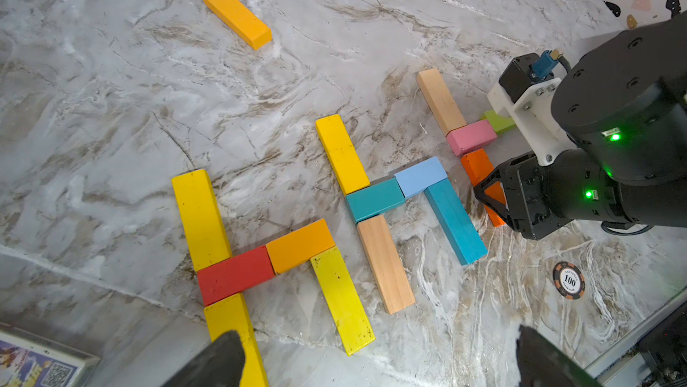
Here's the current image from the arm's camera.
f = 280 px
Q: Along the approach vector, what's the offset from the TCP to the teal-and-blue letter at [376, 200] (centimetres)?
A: 20 cm
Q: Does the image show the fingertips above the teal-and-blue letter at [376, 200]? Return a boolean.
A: false
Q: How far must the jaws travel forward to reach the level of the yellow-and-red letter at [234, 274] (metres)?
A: 0.13 m
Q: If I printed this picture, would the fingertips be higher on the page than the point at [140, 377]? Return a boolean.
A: true
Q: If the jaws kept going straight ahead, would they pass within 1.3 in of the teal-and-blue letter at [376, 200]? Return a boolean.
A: false
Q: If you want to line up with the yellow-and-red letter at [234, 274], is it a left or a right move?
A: left
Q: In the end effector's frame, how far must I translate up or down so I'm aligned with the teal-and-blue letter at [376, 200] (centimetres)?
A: down: 6 cm
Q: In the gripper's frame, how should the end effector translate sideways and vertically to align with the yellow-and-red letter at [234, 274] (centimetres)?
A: left: 13 cm and down: 9 cm
